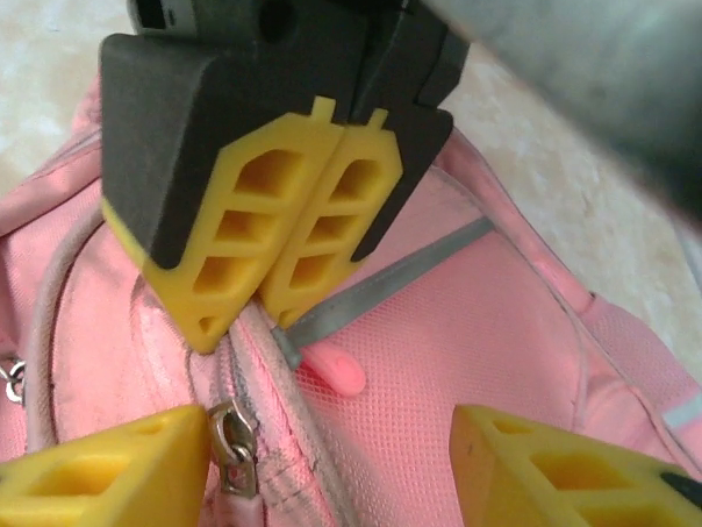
> Move the end effector until it points at the bag located at (57, 291) — how far in each direction, sideways and vertical?
I'd say 0.070 meters left and 0.013 meters up.
> tcp to the bag located at (57, 291) along the approach axis, how far
The bag located at (57, 291): 0.032 meters.
